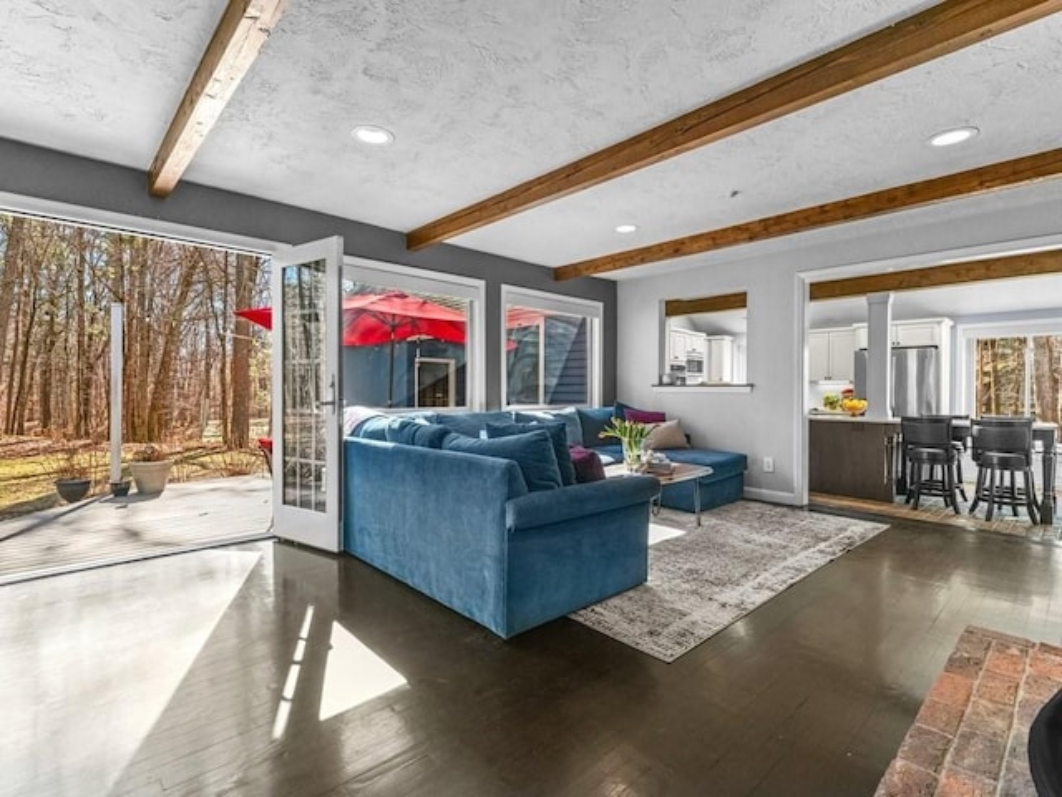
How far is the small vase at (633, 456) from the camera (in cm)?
418.0
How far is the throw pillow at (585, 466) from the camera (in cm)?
294.1
